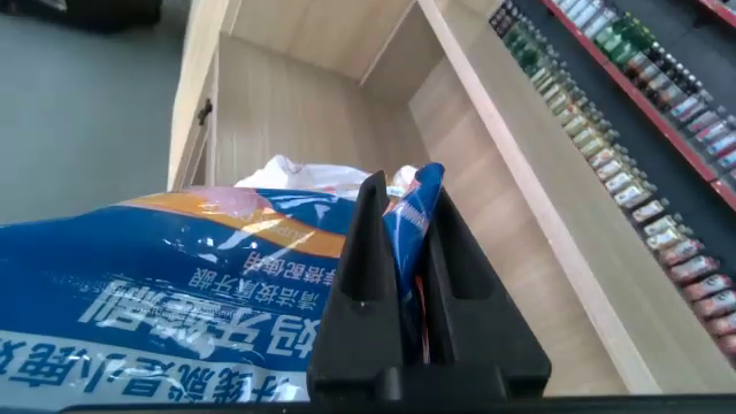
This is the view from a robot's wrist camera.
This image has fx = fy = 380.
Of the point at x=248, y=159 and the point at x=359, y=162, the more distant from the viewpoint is the point at x=359, y=162.
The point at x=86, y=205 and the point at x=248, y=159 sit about 72.9 centimetres from each other.
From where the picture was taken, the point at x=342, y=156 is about 59.1 centimetres away.
